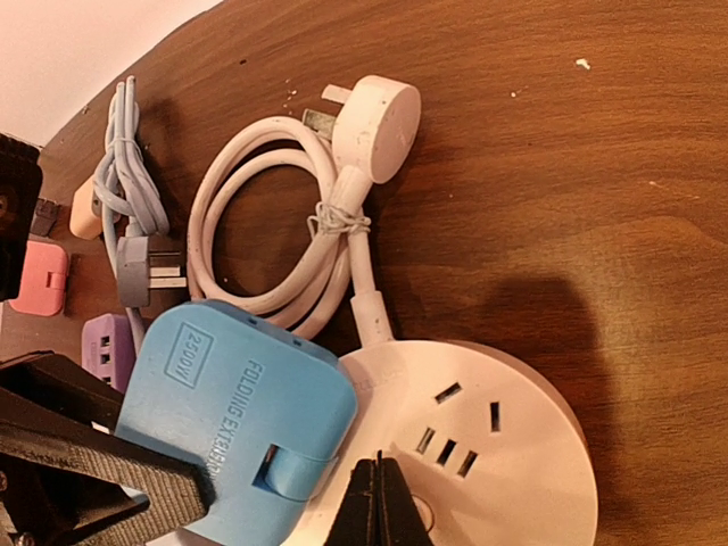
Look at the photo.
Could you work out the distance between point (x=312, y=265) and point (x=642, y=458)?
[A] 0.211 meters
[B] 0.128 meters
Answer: [B] 0.128 meters
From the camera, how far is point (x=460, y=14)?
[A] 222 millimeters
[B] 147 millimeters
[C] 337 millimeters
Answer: [B] 147 millimeters
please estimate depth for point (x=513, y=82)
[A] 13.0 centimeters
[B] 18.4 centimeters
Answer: [A] 13.0 centimeters
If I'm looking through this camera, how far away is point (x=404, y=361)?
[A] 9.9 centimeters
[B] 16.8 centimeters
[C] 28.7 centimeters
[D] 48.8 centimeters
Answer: [A] 9.9 centimeters
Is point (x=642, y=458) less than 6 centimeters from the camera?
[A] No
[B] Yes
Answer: [A] No
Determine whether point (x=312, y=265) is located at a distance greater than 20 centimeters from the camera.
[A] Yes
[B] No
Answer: [B] No
